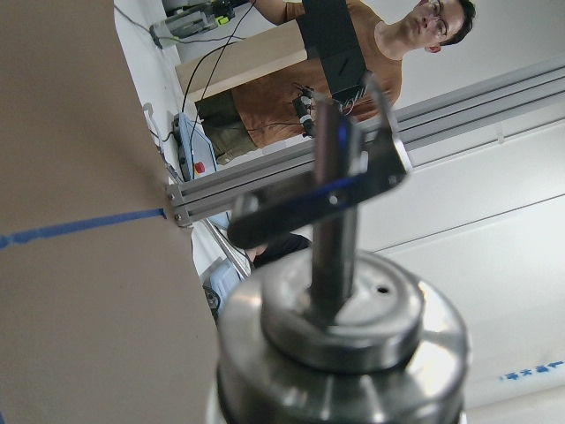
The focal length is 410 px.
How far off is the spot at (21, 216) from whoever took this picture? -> About 339 millimetres
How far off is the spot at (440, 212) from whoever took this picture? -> About 2443 millimetres
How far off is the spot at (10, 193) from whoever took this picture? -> About 335 millimetres
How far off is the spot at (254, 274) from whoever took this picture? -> About 180 millimetres
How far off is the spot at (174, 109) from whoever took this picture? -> About 1124 millimetres
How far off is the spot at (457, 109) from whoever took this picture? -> About 572 millimetres
